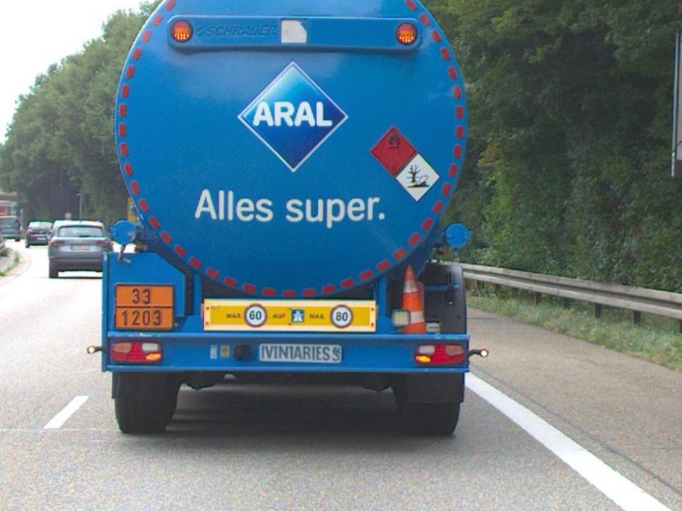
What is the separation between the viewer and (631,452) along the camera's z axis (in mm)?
19977

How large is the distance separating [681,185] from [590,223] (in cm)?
1374

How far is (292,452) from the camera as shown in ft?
64.1

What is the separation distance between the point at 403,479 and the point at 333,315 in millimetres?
1368

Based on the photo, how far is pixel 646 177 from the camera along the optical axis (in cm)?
5639

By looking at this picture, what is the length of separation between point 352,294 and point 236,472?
163cm

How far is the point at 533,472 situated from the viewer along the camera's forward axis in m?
18.2

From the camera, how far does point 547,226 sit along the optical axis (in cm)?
7165

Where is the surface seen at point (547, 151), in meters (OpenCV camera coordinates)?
(5.04, -2.51, 71.56)

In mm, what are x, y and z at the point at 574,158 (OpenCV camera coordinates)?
(5353, -2204, 67308)

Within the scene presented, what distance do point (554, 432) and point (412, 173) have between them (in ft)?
12.2

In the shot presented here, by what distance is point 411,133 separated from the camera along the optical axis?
62.1ft

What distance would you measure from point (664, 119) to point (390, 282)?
36491 millimetres

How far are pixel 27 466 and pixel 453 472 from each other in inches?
106

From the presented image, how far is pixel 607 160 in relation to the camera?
58.6m

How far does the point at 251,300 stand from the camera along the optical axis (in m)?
19.9

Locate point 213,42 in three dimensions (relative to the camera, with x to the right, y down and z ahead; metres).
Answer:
(-0.82, -1.37, 18.94)

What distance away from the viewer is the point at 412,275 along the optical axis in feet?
62.8
